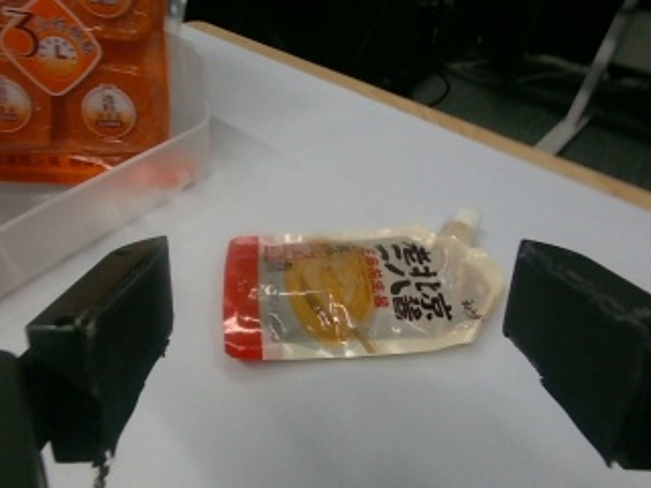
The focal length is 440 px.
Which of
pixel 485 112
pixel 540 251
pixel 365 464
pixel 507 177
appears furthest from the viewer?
pixel 485 112

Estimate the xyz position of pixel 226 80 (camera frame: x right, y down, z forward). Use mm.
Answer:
(-104, -172, 456)

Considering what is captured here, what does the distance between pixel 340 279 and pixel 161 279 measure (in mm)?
172

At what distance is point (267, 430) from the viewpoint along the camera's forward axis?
0.21 meters

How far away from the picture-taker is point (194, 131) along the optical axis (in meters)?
0.30

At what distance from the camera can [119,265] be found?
78 mm

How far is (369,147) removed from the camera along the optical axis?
1.239 ft

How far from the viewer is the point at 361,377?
232mm

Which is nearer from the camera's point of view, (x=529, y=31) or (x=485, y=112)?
(x=529, y=31)

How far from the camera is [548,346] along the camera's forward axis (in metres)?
0.08

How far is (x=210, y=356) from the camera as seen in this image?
0.772ft

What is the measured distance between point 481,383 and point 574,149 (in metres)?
1.52

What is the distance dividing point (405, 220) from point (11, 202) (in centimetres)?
29.0

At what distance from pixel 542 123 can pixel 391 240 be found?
1.56 meters

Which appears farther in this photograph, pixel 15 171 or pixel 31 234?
pixel 15 171

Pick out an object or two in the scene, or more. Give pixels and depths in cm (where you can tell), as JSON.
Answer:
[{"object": "clear tray", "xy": [66, 218]}, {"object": "pale spouted pouch", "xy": [361, 295], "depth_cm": 24.7}]

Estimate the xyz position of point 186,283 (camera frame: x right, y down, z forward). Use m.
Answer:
(-0.087, 0.025, 0.269)

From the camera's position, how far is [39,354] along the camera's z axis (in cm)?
6.0
